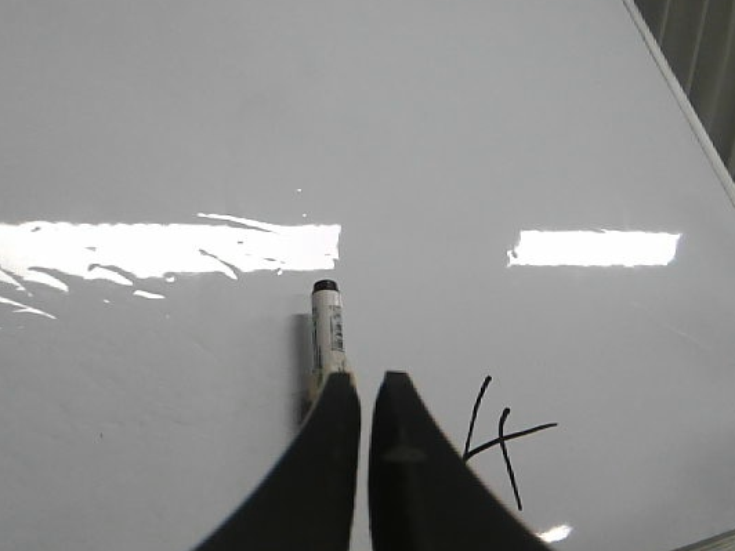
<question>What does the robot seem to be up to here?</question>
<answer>It looks like it's writing or drawing on a whiteboard, or about to pick something up off it.</answer>
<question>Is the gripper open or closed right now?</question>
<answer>It's nearly closed, with just a narrow gap between the fingers.</answer>
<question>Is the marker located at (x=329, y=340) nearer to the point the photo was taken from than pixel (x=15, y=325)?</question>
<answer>No.</answer>
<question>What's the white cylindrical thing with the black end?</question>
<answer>a marker</answer>
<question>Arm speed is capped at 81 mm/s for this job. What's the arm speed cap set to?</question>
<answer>81 mm/s</answer>
